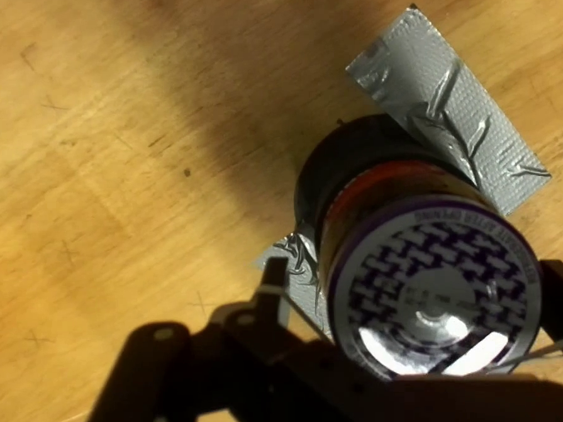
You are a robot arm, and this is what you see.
Which is closer to the camera if you compare pixel <363, 375> and the desk at <78, 136>? Answer in JSON.
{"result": "pixel <363, 375>"}
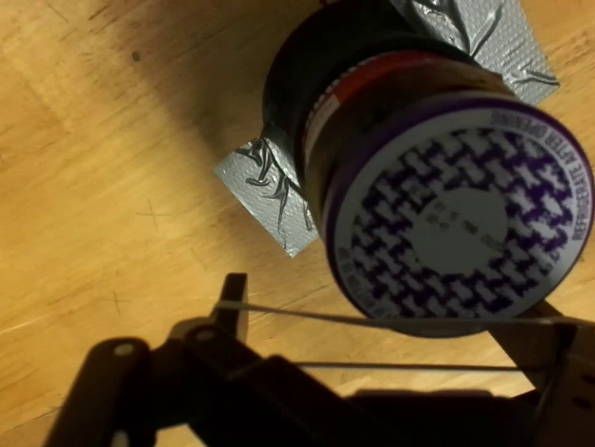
Which is closer to the camera if you compare pixel <52, 95> and the purple-white lid at <462, 226>? Answer in JSON.
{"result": "purple-white lid at <462, 226>"}
